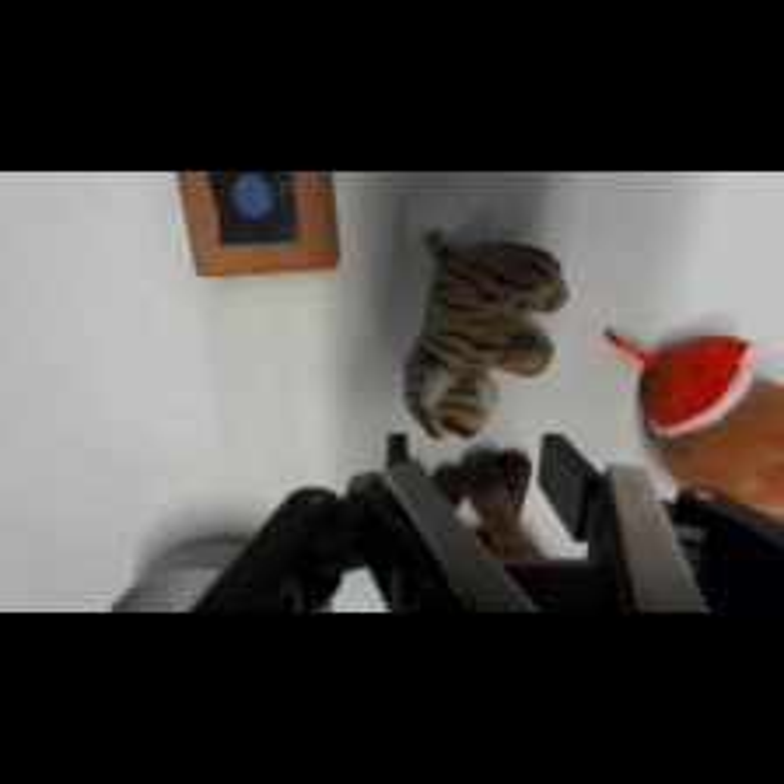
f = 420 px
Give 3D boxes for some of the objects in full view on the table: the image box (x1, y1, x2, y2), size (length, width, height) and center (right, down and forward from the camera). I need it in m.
striped tiger plush toy: [406, 234, 567, 438]; [0.126, 0.097, 0.068]; [0.064, -0.033, 0.291] m

